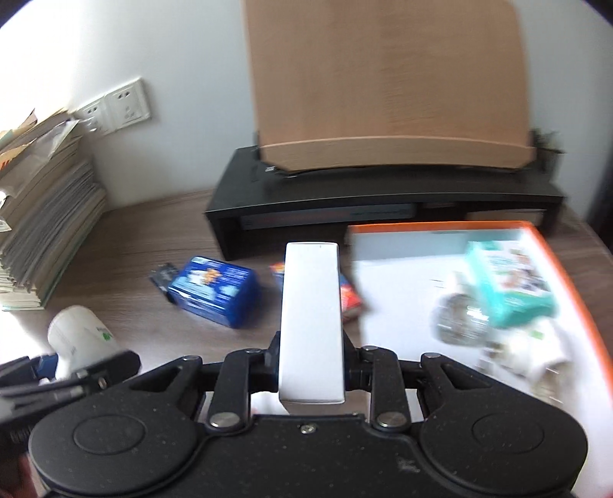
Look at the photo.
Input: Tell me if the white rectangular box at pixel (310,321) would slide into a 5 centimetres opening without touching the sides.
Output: yes
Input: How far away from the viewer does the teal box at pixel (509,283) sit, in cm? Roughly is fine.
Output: 24 centimetres
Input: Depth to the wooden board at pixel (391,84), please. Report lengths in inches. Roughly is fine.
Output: 11 inches
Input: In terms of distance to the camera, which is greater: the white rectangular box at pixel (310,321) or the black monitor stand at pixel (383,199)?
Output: the black monitor stand
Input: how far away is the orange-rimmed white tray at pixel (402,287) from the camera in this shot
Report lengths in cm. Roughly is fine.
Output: 29 centimetres
